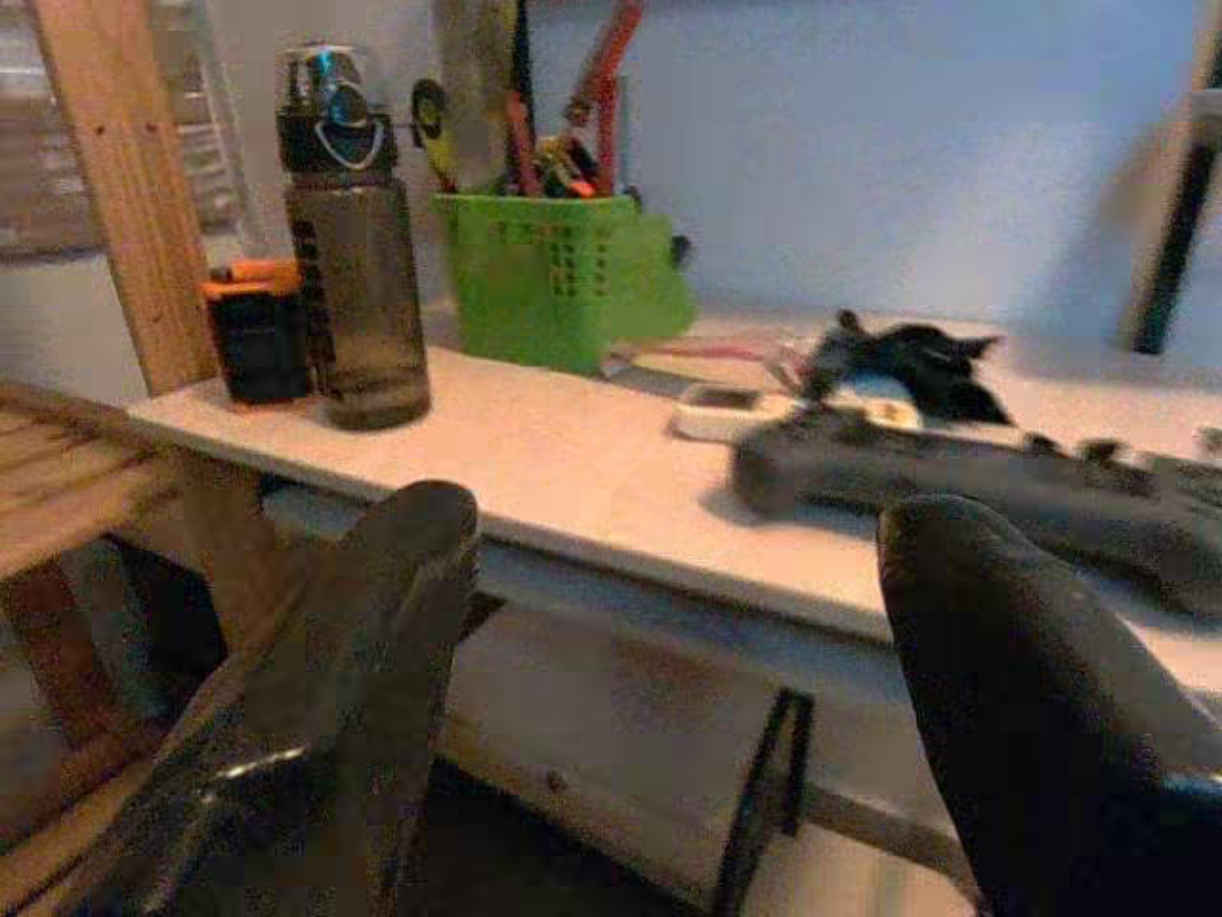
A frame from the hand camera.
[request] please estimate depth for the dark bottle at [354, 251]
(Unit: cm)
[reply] Roughly 46.7 cm.
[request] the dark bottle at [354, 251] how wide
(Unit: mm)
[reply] About 71 mm across.
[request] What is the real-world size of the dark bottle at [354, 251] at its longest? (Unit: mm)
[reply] Looks like 227 mm.
